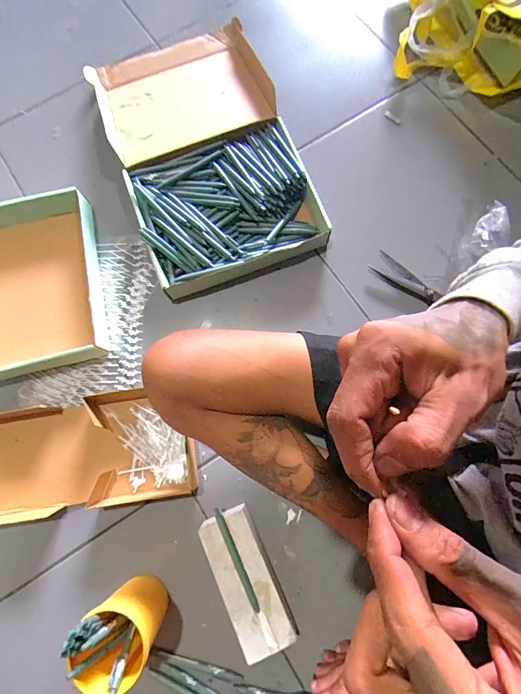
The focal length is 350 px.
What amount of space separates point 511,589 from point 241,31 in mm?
895

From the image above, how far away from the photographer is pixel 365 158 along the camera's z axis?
77.5cm

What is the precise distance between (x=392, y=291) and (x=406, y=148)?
1.227 feet

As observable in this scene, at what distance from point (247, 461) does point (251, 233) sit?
0.382 metres

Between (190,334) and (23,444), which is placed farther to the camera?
(23,444)

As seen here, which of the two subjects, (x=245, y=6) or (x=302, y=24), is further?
(x=245, y=6)

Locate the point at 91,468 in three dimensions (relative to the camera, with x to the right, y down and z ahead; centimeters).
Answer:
(-26.8, 19.3, 55.4)

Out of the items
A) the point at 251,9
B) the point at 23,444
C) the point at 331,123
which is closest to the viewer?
the point at 23,444

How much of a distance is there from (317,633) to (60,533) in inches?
16.25

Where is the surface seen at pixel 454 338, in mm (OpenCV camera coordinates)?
(100, -4, 180)

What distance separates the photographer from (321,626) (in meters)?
0.514

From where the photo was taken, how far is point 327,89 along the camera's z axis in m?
0.749

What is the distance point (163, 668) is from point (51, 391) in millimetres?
443

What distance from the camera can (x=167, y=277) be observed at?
59.0 cm

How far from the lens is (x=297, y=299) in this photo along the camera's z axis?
619 millimetres

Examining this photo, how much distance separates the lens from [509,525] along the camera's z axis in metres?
0.332

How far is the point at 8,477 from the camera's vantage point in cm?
54.7

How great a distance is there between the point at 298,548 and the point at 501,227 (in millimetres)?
618

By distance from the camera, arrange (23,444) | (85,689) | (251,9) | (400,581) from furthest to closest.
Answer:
(251,9)
(23,444)
(85,689)
(400,581)

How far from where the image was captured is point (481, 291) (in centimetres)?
21.9

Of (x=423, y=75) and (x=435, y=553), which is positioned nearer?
(x=435, y=553)

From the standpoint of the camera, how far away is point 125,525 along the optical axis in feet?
1.809

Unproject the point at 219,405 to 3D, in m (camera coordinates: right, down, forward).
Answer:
(-0.049, 0.070, 0.422)
